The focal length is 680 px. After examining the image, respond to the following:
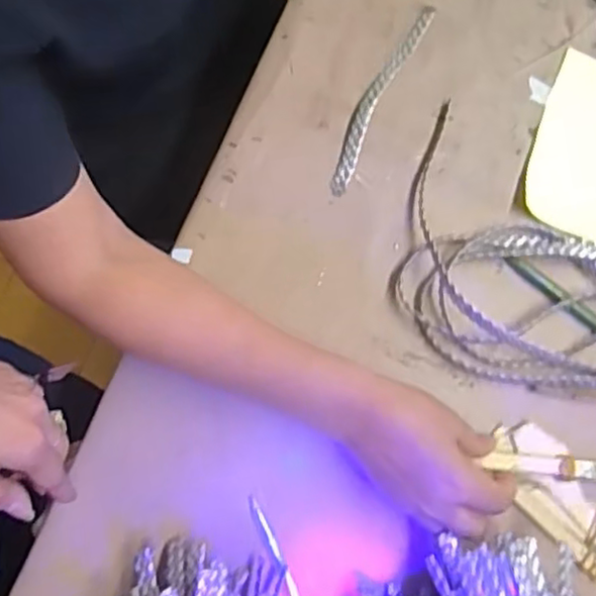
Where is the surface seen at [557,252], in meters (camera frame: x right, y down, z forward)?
(0.202, -0.038, 0.530)

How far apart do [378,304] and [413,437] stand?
12.7 centimetres

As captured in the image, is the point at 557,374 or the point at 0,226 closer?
the point at 0,226

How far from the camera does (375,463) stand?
0.465 metres

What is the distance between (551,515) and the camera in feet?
1.720

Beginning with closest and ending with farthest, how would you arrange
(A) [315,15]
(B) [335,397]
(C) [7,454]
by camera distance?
(C) [7,454] → (B) [335,397] → (A) [315,15]

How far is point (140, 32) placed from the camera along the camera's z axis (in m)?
0.452

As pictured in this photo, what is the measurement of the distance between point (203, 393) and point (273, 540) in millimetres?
117

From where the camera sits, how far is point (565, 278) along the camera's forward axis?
21.66 inches

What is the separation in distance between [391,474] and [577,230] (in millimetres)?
250

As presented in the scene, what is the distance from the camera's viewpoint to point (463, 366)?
533mm

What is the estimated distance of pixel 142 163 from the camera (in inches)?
28.67

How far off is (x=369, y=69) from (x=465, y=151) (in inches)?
4.22

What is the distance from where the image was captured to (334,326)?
0.542 m

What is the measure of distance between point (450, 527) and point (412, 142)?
29.1cm

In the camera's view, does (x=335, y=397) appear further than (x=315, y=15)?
No

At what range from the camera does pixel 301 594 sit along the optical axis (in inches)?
20.59

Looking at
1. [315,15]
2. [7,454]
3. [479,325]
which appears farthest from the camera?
[315,15]

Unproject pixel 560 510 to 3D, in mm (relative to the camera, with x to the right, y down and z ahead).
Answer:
(192, 152, 525)

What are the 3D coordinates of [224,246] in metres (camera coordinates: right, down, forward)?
(-0.059, -0.043, 0.546)

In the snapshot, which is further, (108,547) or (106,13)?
(108,547)

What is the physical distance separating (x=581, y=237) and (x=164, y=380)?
1.143 feet

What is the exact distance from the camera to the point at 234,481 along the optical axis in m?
0.529
